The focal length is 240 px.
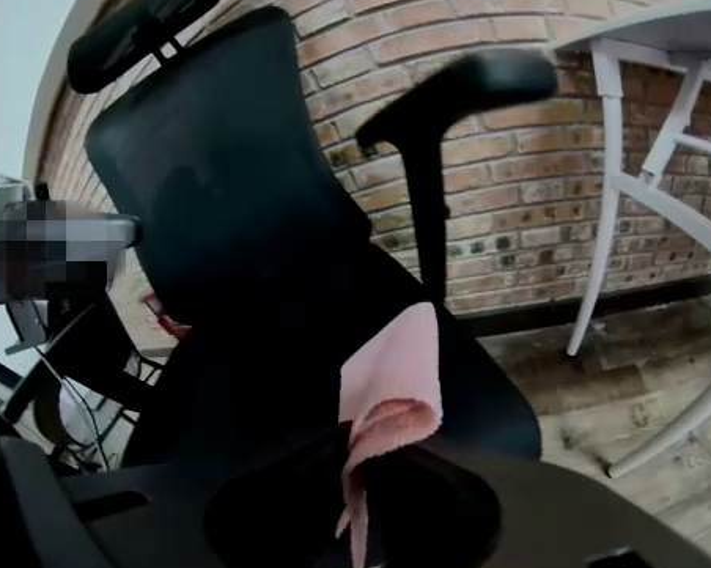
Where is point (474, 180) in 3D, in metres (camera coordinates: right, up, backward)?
(0.264, 0.236, -0.483)

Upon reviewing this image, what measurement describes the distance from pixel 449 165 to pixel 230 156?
44.9cm

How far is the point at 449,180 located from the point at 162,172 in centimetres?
60.6

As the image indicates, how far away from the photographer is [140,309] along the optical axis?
3.841 ft

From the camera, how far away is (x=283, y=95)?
14.73 inches

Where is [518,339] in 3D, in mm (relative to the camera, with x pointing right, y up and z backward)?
(507, -166, -642)

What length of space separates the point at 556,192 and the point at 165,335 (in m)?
1.978

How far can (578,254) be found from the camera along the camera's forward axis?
19.86 inches

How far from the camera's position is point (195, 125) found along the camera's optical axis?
37.6cm

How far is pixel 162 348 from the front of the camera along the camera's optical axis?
4.660ft

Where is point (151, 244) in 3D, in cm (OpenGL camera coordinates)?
(-41.5, 8.6, -40.1)

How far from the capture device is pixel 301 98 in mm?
378

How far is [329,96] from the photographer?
0.441m

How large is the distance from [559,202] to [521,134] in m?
0.188

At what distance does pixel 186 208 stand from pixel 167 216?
0.045 meters

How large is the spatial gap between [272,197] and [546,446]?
2.679ft

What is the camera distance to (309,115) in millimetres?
387

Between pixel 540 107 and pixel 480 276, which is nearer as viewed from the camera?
pixel 540 107

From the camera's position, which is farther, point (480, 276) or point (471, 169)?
point (480, 276)

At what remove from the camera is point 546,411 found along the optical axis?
1.498 ft

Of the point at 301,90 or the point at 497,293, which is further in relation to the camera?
the point at 497,293
